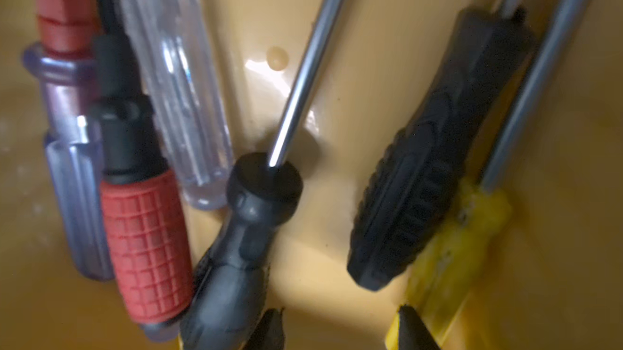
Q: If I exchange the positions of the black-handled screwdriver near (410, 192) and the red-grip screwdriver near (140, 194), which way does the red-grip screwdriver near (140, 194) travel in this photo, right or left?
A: Right.
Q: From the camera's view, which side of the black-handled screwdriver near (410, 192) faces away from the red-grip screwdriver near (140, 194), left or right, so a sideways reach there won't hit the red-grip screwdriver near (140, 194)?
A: Right.
